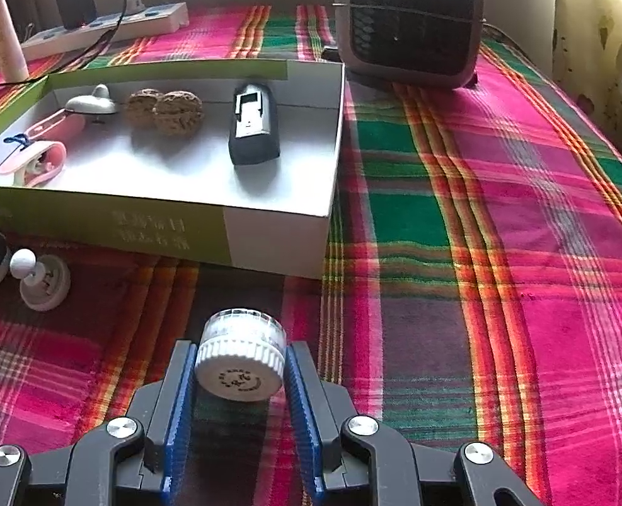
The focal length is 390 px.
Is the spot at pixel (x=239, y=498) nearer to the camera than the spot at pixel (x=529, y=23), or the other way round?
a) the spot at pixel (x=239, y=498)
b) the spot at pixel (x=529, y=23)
a

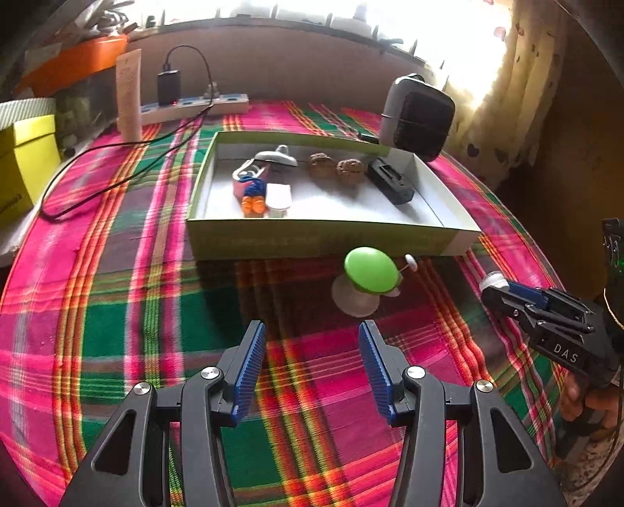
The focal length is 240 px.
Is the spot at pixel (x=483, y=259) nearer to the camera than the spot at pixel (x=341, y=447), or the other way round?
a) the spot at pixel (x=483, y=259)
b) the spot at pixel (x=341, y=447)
b

